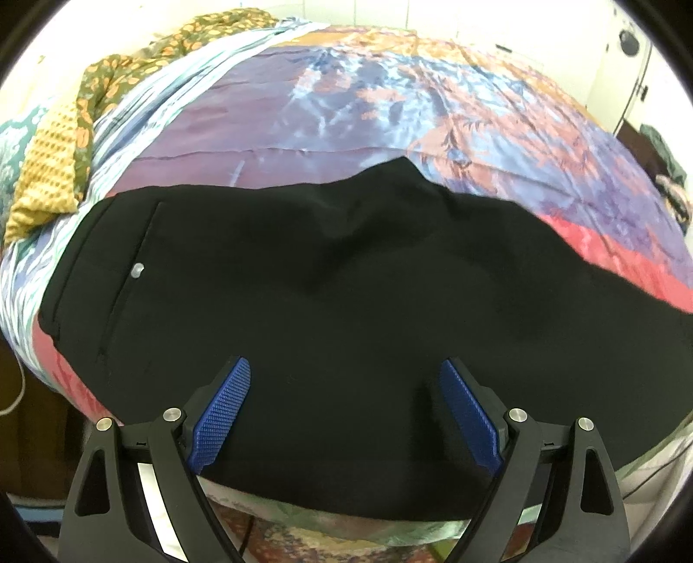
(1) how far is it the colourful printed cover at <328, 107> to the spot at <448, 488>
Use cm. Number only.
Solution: 38.5
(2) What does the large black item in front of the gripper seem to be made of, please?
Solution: It seems to be made of fabric.
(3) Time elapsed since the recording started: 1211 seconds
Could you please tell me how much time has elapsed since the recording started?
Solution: 1211 seconds
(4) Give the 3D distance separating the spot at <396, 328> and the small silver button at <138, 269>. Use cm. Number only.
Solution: 16.5
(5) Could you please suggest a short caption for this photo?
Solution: Gripper over black garment on bed
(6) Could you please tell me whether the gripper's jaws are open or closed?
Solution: Open
